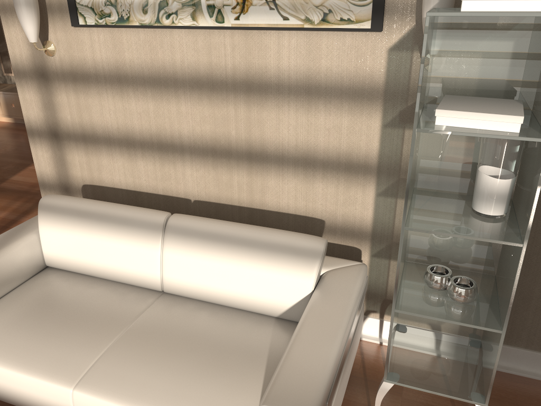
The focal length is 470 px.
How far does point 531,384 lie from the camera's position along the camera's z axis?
2.15 m

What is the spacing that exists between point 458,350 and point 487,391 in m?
0.27

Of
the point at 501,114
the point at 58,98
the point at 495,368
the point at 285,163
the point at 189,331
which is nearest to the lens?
the point at 501,114

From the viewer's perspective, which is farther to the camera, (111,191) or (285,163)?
(111,191)

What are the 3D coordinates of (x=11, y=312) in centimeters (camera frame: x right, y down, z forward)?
(-112, 47, 203)

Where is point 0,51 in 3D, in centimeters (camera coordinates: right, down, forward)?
(-394, -222, 683)

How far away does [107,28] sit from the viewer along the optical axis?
7.54ft

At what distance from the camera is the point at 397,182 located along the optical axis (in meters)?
2.09

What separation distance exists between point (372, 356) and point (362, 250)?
54cm

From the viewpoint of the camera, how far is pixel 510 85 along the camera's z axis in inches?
60.8

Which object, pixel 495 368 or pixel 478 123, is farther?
pixel 495 368

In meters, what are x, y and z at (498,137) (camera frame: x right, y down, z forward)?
(0.63, -0.18, 1.29)

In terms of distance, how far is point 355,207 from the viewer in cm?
221

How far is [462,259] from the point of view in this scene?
1.83 meters

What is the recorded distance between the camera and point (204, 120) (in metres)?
2.31

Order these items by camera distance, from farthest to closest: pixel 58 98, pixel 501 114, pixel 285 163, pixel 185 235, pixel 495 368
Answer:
pixel 58 98 → pixel 285 163 → pixel 185 235 → pixel 495 368 → pixel 501 114

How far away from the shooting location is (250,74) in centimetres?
214

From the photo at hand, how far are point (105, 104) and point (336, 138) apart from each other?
1250 millimetres

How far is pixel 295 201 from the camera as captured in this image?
231 cm

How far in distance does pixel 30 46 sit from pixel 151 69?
2.45 feet

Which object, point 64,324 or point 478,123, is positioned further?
point 64,324

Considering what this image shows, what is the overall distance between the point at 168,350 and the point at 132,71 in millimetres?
1374

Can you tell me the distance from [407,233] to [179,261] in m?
0.98
